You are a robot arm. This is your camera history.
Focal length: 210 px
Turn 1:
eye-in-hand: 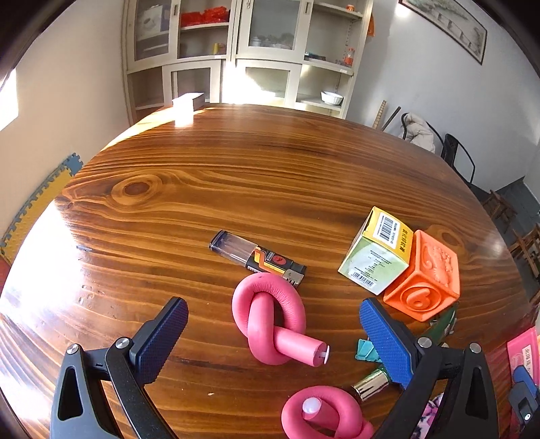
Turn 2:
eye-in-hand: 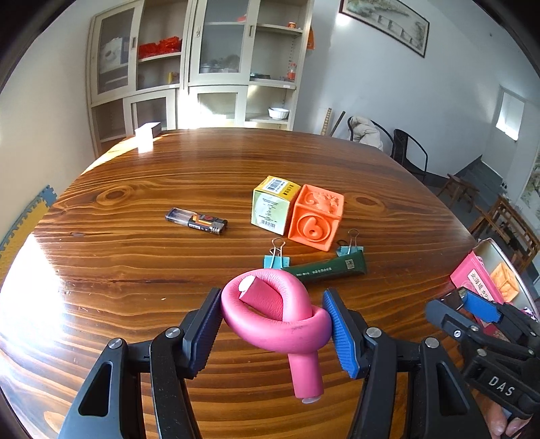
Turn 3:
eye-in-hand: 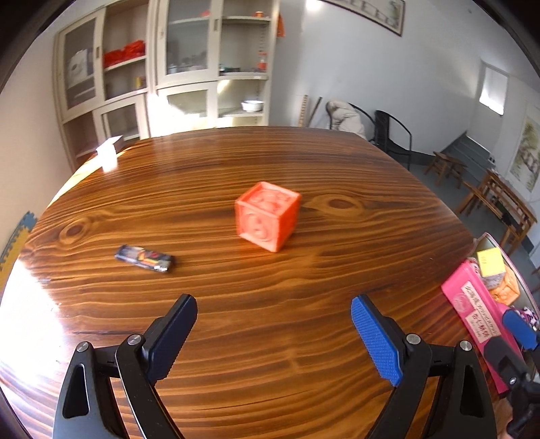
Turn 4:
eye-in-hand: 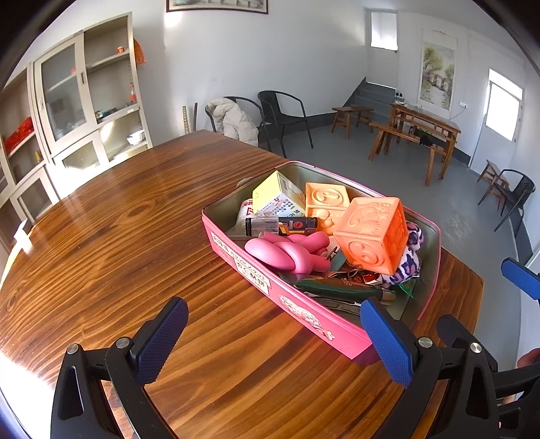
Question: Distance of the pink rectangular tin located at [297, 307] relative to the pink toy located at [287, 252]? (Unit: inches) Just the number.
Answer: 1.9

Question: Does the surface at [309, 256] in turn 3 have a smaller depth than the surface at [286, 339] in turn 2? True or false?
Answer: False.

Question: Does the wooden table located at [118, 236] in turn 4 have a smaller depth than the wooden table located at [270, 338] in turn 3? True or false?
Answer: False.

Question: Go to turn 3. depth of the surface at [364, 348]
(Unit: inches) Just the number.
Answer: 6.5

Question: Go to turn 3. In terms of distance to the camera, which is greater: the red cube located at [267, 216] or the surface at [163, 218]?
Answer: surface at [163, 218]

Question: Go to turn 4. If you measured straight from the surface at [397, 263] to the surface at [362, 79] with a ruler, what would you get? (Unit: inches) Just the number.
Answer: 186.0

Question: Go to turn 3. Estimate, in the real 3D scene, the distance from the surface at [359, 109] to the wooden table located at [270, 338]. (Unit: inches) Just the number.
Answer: 89.8

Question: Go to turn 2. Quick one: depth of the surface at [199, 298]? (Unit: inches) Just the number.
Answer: 7.1

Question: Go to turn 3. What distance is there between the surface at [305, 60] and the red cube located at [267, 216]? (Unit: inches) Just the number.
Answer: 78.6

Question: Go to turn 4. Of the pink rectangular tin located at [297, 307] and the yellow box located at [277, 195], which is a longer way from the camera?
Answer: yellow box

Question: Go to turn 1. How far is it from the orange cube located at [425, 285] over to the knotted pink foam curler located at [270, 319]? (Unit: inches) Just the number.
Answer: 4.7

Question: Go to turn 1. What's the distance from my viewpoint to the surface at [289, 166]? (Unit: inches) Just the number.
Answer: 11.3

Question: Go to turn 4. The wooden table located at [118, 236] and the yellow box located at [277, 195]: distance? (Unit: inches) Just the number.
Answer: 11.3

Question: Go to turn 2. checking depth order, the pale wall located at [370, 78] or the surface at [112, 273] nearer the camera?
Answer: surface at [112, 273]

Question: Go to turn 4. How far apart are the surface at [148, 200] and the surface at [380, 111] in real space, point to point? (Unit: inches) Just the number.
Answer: 163.6

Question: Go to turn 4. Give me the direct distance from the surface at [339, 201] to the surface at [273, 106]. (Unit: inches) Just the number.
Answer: 93.0

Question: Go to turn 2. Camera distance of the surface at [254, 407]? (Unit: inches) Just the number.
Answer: 4.6

